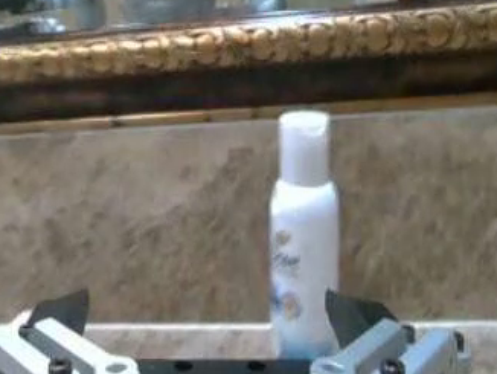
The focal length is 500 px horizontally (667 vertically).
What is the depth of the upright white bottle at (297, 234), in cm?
27.9
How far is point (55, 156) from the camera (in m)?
0.398
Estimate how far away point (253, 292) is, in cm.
38.1
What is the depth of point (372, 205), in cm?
36.1
